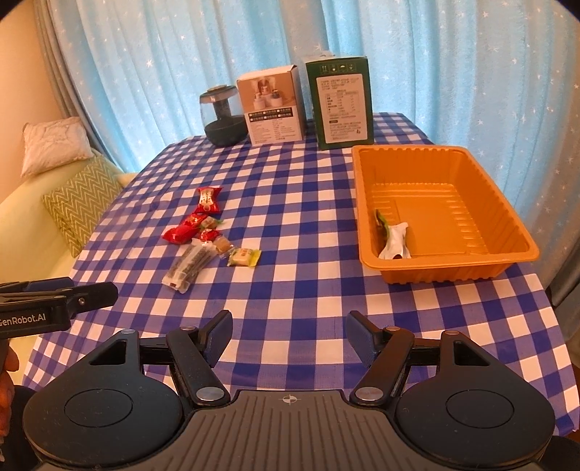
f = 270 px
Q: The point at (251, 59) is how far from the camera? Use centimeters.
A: ~76.0 centimeters
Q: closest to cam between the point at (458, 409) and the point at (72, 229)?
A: The point at (458, 409)
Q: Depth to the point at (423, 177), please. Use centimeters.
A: ~42.3 centimeters
